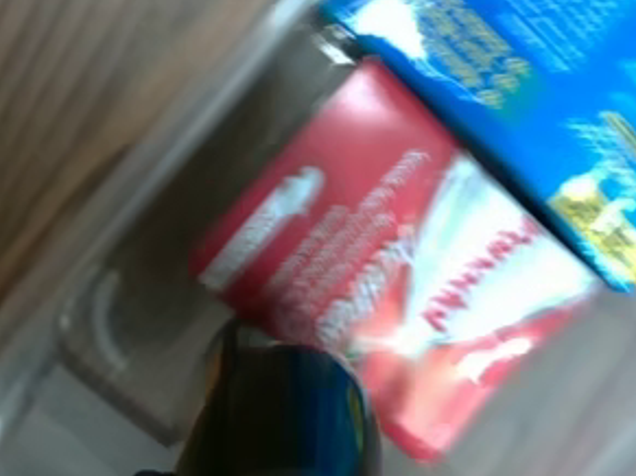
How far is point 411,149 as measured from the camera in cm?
17.9

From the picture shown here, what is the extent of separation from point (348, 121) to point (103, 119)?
7.3 cm

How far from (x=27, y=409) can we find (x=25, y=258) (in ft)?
0.160

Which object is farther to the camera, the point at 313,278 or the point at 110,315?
the point at 110,315

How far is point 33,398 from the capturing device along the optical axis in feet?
0.706

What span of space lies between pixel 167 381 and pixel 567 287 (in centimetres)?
12.1

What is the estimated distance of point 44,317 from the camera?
21.0 cm

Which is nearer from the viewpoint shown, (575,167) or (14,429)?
(575,167)

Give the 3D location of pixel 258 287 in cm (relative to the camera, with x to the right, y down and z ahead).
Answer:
(-1.5, 1.3, 17.9)

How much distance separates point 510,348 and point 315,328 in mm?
54

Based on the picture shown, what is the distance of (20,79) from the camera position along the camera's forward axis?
0.640ft

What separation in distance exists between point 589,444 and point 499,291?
9.3cm

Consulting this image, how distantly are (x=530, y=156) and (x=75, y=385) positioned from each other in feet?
0.489

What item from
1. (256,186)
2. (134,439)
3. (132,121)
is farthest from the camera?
(134,439)

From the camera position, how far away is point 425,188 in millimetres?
181

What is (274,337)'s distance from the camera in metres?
0.182

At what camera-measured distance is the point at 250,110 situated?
0.675 feet

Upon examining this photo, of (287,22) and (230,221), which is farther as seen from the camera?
(287,22)

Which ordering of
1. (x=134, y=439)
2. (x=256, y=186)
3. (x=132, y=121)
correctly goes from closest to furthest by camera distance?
(x=256, y=186) < (x=132, y=121) < (x=134, y=439)

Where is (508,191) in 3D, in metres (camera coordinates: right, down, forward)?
(0.049, -0.012, 0.188)

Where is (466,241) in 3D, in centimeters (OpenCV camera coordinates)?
(3.8, 0.1, 18.6)

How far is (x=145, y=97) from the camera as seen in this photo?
20.1 centimetres

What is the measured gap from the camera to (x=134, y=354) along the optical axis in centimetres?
21.7
